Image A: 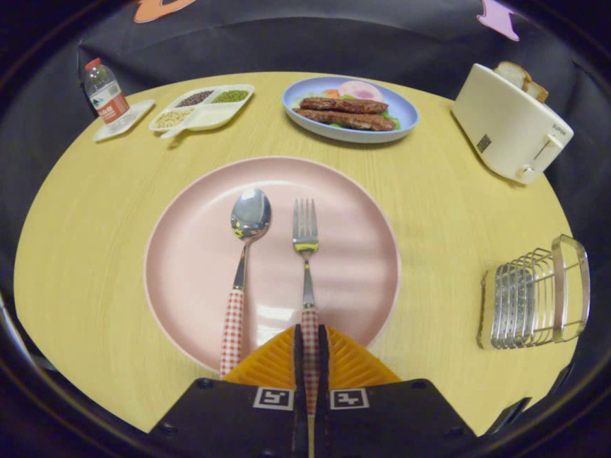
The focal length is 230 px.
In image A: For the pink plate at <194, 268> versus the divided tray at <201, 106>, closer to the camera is the pink plate.
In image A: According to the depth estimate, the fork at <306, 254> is 177 millimetres from the camera.
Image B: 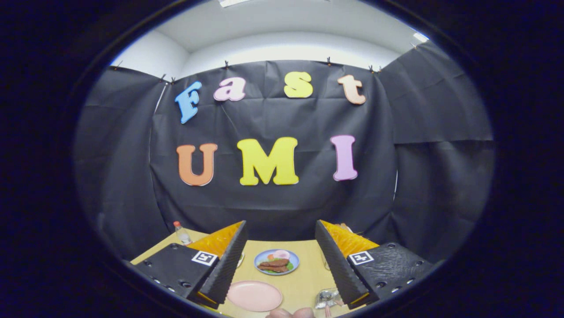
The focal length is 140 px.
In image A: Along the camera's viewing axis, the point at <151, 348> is 131 millimetres out.
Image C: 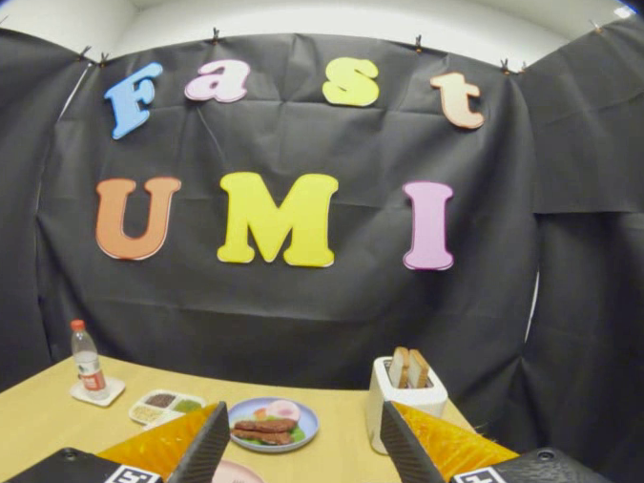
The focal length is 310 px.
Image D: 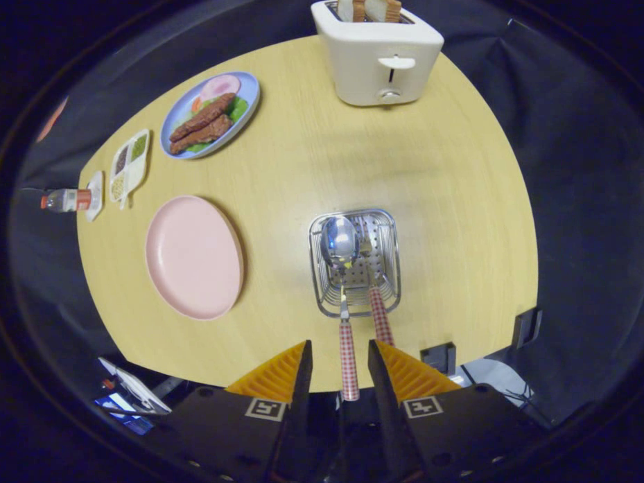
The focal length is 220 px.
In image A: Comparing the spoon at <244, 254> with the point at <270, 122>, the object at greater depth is the point at <270, 122>.
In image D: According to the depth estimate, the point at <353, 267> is 276 millimetres from the camera.
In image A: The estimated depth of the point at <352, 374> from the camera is 79 millimetres.
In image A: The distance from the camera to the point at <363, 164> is 248 millimetres.
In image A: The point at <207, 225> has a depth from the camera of 186 millimetres.
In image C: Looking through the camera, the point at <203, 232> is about 848 millimetres away.
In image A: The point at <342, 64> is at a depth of 438 millimetres.
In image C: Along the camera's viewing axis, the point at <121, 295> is 808 millimetres out.
